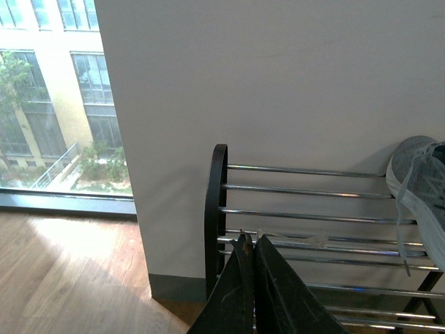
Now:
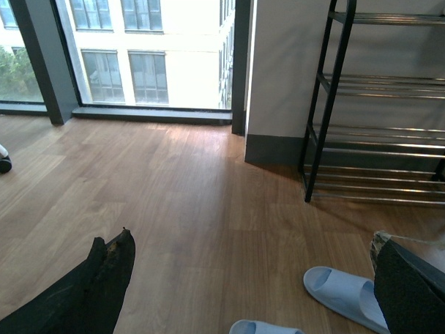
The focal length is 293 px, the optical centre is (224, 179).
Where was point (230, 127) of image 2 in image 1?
hidden
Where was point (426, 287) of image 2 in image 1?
on the gripper
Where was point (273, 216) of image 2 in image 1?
hidden
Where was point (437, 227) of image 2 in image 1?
hidden
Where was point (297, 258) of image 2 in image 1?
hidden
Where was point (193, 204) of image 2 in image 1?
hidden
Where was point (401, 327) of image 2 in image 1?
on the gripper
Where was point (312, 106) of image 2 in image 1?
hidden
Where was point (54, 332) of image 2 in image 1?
on the gripper
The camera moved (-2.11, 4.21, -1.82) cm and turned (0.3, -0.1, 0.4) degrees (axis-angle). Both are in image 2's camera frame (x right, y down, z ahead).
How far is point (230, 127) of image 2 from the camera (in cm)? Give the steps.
In image 1: hidden, so can't triangulate
Depth by eye ≈ 142.0 cm
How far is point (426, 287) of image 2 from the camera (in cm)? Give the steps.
In image 1: it moves with the camera, so can't triangulate
Depth by eye ≈ 7.3 cm
